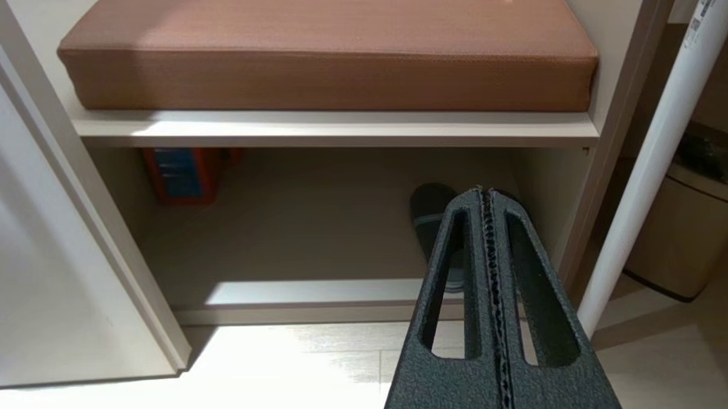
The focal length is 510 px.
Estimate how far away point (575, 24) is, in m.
0.711
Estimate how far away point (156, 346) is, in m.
0.793
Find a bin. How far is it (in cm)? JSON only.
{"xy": [719, 172], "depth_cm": 83.6}
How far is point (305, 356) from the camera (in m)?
0.899
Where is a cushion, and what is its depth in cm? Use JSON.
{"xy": [228, 29], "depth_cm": 64.9}
